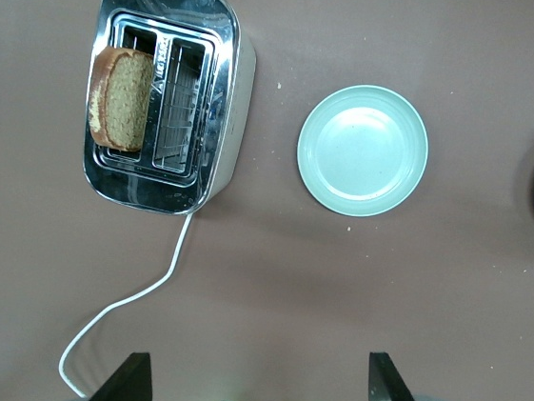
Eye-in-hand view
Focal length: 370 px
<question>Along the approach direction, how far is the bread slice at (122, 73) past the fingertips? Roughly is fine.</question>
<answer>22 centimeters</answer>
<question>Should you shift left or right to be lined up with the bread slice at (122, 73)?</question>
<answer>left</answer>
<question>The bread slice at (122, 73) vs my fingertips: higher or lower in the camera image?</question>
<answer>higher</answer>
